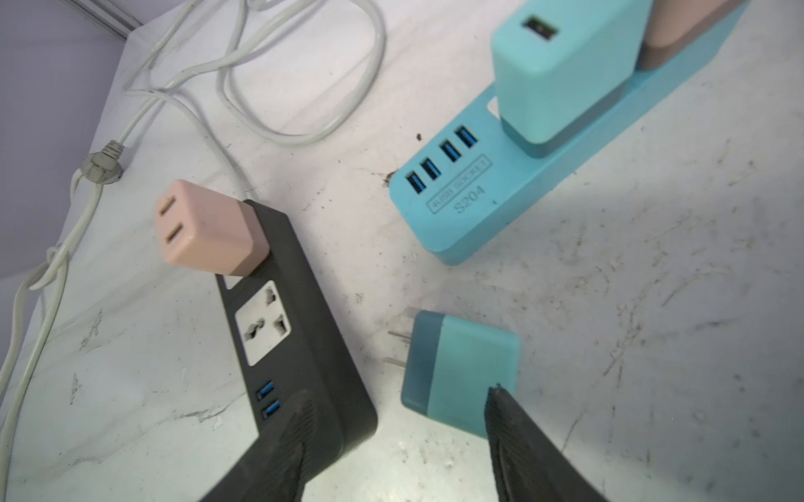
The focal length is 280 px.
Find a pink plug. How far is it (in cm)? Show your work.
Pixel: (209, 230)
Opposite edges: (198, 270), (225, 195)
Size in pixels = √((225 - 198)² + (270 - 195)²) = 80 px
Real size ≈ 4.3 cm
Distance from the camera = focal length · real size / size in pixels = 280 · 4.3 / 80 = 15.1 cm
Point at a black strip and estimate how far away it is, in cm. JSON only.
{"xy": [331, 356], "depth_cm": 15.5}
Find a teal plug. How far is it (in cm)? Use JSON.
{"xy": [461, 373], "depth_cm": 11.7}
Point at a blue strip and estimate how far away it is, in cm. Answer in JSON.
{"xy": [478, 205], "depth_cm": 12.6}
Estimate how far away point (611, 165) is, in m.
0.136
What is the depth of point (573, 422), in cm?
12.0
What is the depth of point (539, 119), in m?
0.096
